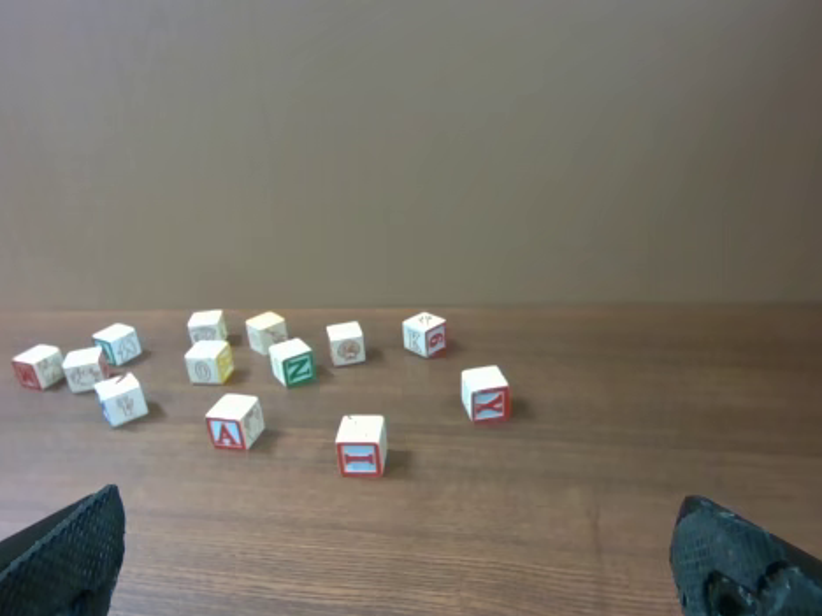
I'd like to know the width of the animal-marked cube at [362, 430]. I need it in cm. 3.4 centimeters.
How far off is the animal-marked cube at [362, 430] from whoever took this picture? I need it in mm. 384 millimeters.
